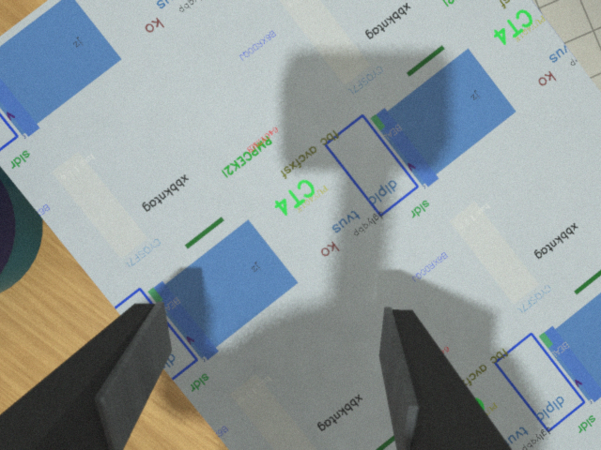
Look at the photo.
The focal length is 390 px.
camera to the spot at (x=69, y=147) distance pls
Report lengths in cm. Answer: 12.2 cm
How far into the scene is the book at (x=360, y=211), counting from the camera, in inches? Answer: 4.8 in
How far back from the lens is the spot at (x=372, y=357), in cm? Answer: 12.3 cm
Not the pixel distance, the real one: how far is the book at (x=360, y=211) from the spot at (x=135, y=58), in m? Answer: 0.084 m
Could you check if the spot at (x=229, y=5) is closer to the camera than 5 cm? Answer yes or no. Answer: no
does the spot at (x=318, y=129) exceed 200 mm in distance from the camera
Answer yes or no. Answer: no
